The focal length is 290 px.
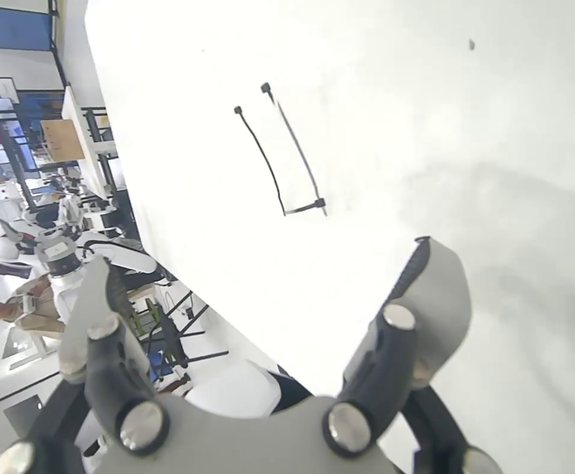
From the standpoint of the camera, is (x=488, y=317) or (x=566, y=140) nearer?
(x=566, y=140)

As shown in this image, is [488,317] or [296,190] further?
[296,190]

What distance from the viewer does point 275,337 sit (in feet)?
1.061

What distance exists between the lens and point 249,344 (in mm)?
2163

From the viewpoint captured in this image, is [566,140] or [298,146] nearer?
[566,140]

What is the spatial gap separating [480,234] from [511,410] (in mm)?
100

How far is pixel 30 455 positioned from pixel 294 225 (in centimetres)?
21.2

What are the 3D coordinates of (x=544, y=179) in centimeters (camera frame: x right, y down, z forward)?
(10.5, -2.4, 12.5)

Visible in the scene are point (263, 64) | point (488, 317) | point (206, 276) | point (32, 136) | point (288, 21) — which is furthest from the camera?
point (32, 136)

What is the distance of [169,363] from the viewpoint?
2.241 meters

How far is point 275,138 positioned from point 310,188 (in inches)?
2.15

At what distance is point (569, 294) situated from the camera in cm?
13.0

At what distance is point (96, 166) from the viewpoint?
1.419m

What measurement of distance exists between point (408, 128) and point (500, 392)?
0.153 meters

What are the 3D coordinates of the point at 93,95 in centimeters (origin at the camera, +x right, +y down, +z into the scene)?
(-230.7, -170.4, 296.3)

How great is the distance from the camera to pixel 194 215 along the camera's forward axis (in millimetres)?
407

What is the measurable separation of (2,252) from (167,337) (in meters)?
1.471

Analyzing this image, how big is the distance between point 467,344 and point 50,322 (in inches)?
95.52

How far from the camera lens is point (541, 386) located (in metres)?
0.146

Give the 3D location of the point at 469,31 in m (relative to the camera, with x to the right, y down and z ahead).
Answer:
(0.078, -0.089, 0.128)

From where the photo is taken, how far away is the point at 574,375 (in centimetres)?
13.6

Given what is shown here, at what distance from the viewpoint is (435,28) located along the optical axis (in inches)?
5.35

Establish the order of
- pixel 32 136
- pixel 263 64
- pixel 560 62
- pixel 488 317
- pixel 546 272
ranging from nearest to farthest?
1. pixel 560 62
2. pixel 546 272
3. pixel 488 317
4. pixel 263 64
5. pixel 32 136
